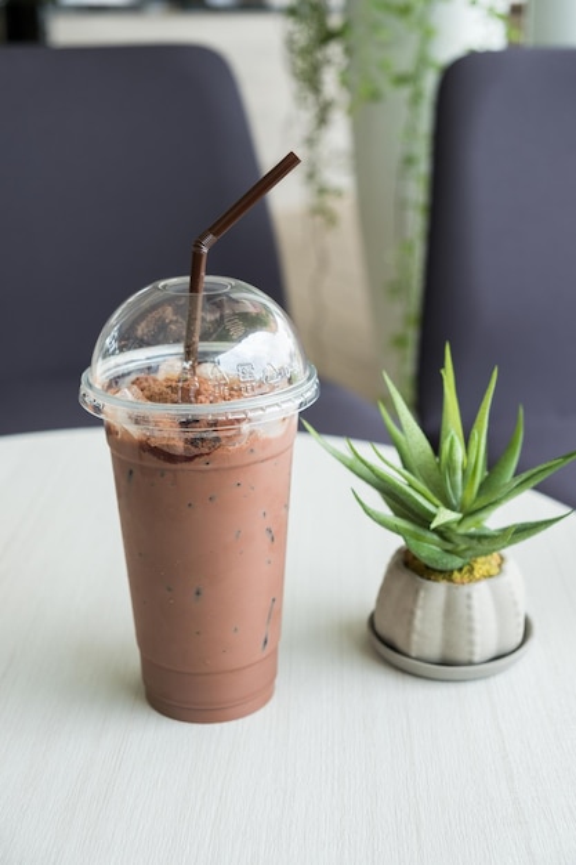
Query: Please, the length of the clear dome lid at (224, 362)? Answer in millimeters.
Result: Looks like 91 mm.
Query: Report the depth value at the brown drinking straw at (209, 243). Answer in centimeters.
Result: The depth is 74.1 cm.
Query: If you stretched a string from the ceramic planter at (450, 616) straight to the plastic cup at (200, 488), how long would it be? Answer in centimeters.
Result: approx 14.5 cm
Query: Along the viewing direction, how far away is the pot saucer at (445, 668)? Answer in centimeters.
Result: Somewhere near 81.5 cm.
